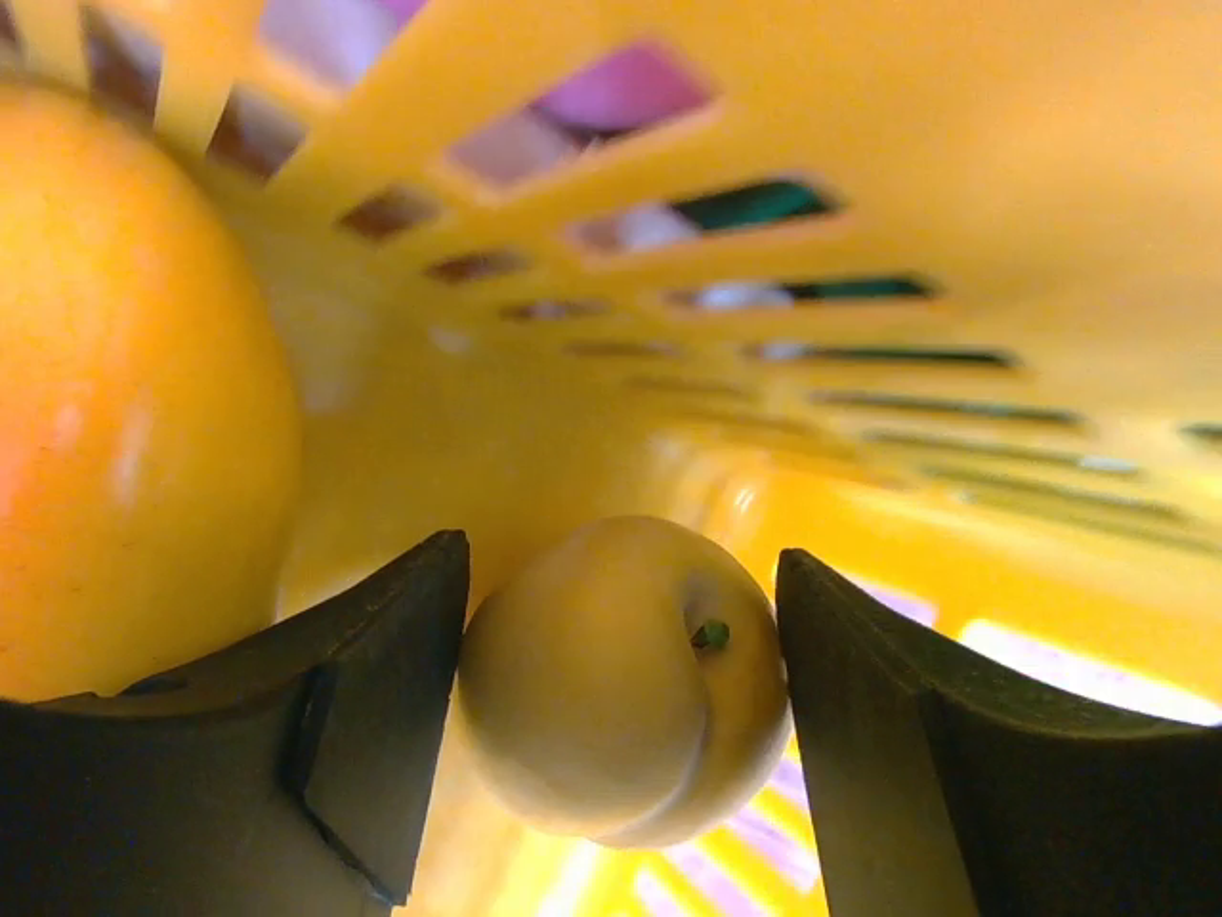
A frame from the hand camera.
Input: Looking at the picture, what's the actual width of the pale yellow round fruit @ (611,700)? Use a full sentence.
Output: The width across the pale yellow round fruit @ (611,700) works out to 5.9 centimeters.
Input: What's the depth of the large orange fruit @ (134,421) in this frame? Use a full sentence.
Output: The estimated depth of the large orange fruit @ (134,421) from the camera is 8.2 centimeters.
